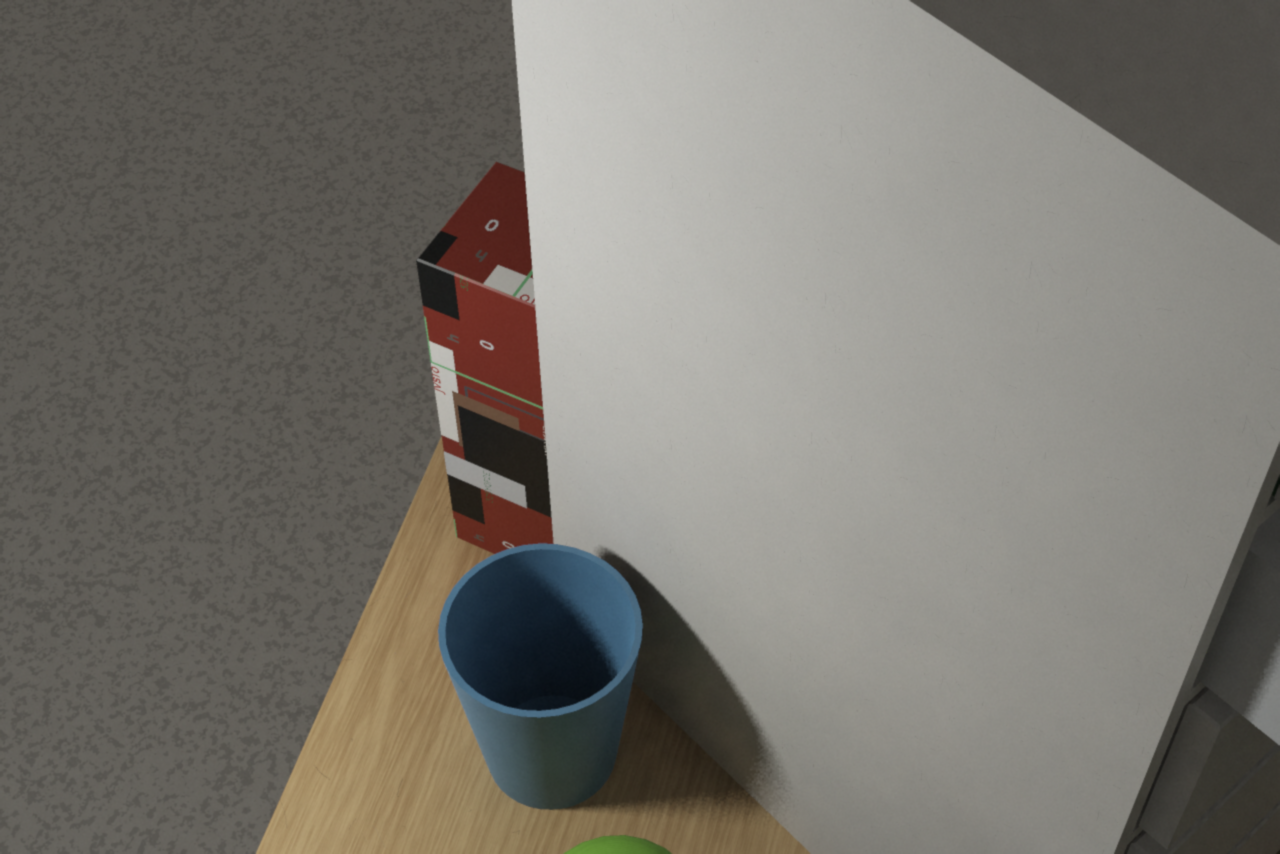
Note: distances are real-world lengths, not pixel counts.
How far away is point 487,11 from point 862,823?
187.8cm

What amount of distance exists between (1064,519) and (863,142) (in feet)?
0.412

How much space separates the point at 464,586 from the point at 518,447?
0.081m

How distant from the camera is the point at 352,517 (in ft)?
6.712

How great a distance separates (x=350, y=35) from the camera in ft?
8.231

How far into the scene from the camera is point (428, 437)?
2.110 m

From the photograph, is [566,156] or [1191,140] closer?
[1191,140]

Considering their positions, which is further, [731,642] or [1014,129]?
[731,642]

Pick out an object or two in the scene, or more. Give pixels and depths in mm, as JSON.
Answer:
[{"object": "cup", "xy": [541, 660], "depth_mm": 905}]

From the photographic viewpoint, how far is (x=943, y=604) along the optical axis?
661mm

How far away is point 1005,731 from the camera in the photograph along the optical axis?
67.6 centimetres

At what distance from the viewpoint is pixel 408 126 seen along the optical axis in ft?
7.891

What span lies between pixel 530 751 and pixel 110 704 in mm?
1182

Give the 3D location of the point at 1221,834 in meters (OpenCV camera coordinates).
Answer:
(0.213, 0.149, 0.725)

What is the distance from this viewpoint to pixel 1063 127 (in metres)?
0.484

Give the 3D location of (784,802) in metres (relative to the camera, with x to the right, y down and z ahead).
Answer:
(0.064, 0.165, 0.869)

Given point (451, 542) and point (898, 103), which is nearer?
point (898, 103)

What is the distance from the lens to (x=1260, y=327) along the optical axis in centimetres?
46.9
